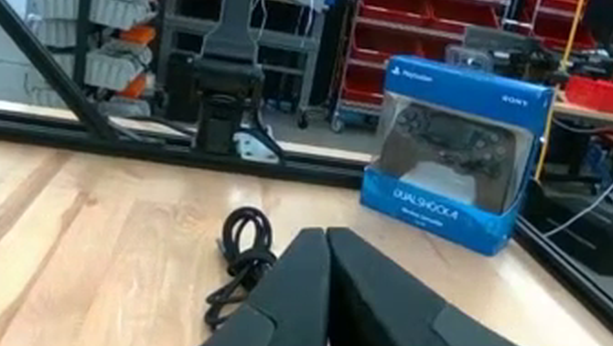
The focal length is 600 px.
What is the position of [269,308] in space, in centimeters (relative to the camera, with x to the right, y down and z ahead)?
(-0.5, 1.7, 7.4)

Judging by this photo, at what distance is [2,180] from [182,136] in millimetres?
265

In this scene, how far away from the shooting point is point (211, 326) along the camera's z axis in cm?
42.8

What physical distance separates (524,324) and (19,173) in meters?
0.517

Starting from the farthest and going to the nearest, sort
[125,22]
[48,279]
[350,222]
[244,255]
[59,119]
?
[125,22], [59,119], [350,222], [244,255], [48,279]

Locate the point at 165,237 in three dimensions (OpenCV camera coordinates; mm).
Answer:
(-131, 59, 545)

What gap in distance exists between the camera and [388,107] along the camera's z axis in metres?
0.695

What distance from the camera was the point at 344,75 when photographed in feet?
12.828

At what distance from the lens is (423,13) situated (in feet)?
12.578

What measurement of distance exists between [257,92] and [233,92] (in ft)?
0.103

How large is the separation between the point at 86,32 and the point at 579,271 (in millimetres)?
2392

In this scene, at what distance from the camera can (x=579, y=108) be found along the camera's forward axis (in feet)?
7.960

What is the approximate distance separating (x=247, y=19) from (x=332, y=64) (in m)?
3.289

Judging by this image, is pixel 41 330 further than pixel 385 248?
No

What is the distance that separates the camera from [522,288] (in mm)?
592

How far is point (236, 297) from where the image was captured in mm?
466

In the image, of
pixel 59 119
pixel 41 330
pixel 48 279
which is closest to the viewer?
pixel 41 330

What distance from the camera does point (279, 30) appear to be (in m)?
3.859

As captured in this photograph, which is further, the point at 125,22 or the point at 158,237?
the point at 125,22

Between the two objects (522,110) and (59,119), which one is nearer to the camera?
(522,110)

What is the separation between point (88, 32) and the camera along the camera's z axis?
2534mm

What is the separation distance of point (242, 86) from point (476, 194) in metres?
0.297

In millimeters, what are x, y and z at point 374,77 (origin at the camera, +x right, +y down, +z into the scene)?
(440, -632, 3962)
